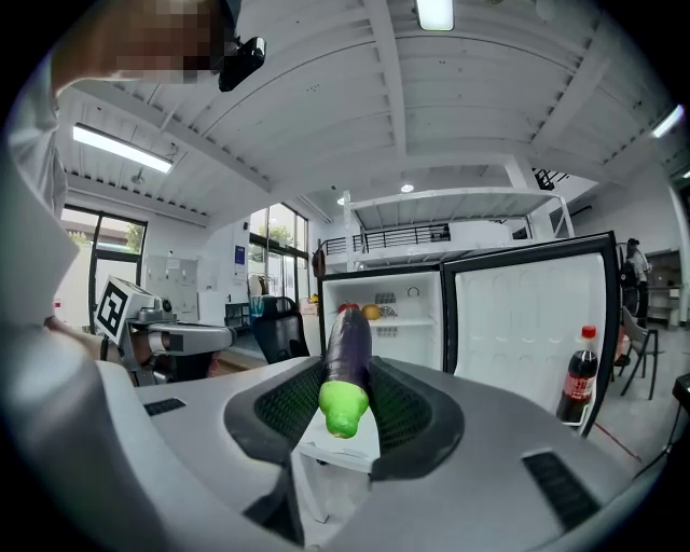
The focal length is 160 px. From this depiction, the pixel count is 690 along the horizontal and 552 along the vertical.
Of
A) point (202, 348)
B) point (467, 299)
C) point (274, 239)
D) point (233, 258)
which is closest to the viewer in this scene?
point (202, 348)

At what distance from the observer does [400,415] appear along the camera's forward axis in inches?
2.48

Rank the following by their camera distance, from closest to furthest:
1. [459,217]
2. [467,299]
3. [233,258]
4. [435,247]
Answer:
[467,299]
[435,247]
[459,217]
[233,258]

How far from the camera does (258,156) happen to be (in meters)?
1.627

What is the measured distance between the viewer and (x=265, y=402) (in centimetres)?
5.2

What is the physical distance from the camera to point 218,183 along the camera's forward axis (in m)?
1.909

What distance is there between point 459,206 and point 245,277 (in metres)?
4.367

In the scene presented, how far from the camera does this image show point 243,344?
2.619 meters

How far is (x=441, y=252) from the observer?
1070mm

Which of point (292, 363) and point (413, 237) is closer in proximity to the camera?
point (292, 363)

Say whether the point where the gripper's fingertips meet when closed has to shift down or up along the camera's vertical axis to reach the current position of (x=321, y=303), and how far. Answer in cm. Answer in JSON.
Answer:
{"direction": "down", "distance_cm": 4.1}

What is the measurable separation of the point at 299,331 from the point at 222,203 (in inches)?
110.72

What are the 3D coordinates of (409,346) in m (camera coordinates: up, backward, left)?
(-0.303, -0.642, -0.272)

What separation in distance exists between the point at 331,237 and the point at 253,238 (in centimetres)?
377.2

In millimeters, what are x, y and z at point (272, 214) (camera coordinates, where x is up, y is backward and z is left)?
(2063, -4941, 2440)

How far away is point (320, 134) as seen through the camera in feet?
4.780

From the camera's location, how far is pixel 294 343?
4.249ft

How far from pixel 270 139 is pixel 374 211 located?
1.476 meters

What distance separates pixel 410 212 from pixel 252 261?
167.23 inches

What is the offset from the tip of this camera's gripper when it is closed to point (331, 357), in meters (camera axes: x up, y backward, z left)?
(-0.003, 0.002, 0.003)

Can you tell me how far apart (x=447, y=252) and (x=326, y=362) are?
124.1cm

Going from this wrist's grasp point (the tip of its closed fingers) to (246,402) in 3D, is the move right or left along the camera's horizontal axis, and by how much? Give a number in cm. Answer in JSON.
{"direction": "left", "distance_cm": 2.8}

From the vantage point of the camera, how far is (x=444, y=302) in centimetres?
40.5

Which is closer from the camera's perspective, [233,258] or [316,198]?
[233,258]

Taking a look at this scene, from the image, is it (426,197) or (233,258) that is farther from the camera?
(233,258)

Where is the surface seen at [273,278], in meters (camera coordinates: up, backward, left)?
(-0.082, -4.922, 2.306)

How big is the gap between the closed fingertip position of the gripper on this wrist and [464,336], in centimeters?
39.3
